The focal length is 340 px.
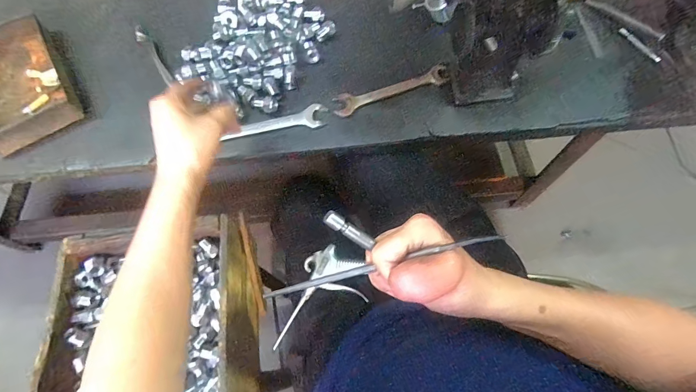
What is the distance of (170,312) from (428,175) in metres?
0.364

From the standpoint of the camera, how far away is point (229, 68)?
19.39 inches

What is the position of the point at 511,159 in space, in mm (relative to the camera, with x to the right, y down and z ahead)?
(487, -109, 1010)

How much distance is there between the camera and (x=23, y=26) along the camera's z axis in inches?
21.59

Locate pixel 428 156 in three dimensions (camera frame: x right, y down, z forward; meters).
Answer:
(0.115, -0.057, 0.486)

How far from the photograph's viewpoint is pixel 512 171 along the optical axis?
1.034m

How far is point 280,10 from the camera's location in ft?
1.800

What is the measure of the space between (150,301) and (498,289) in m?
0.270

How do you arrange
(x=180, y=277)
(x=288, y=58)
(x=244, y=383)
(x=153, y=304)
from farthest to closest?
(x=288, y=58)
(x=244, y=383)
(x=180, y=277)
(x=153, y=304)

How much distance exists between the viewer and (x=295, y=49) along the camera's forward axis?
51.5 cm

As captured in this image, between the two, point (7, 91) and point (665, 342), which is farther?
point (7, 91)

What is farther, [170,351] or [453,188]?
[453,188]

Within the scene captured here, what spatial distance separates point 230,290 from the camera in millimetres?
457

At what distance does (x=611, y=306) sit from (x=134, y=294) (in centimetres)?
38.5

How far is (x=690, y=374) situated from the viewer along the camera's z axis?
0.839 feet

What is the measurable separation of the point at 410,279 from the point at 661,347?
0.214m

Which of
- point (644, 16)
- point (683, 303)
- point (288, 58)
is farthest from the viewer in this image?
point (683, 303)

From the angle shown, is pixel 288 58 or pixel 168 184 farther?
pixel 288 58

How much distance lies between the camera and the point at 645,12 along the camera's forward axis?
0.598m

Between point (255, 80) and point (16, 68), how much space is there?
1.298 feet

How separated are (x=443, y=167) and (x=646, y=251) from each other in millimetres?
832

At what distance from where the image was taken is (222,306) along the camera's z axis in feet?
1.415

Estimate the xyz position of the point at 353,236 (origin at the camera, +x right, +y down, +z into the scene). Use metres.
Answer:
(0.004, 0.031, 0.262)
